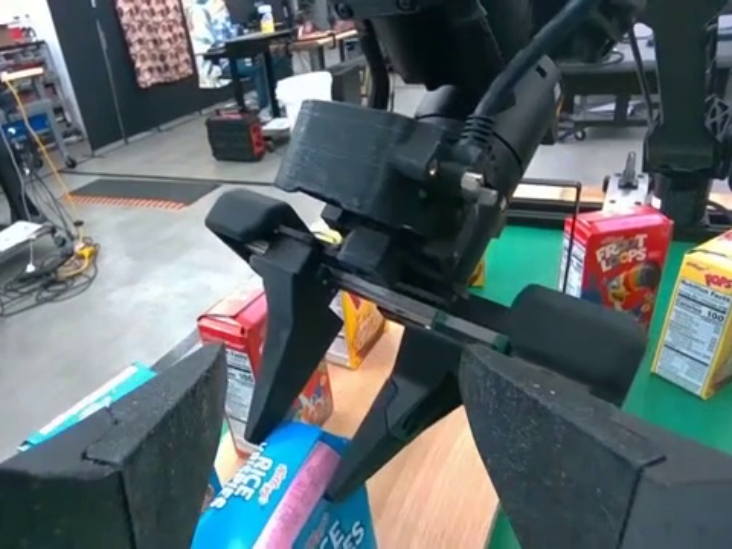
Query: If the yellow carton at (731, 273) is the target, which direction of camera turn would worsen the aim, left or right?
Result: left
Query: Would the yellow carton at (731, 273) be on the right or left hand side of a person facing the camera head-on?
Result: left
